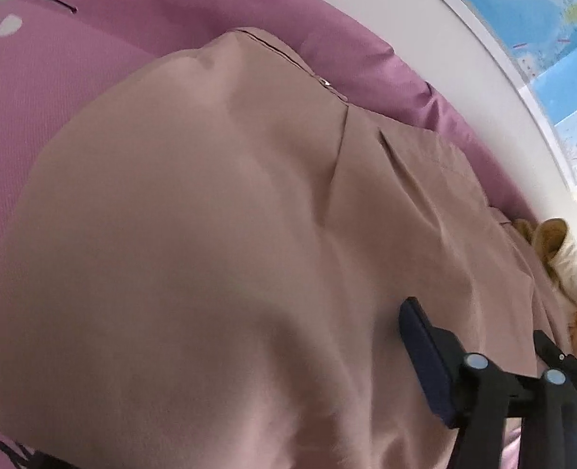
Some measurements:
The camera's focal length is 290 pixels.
Seen from the camera, the spot at (447, 112) lies at a depth of 23 cm.
The spot at (529, 186) is at a depth of 28 cm.
The distance from the camera to the spot at (304, 11) is 18 cm.
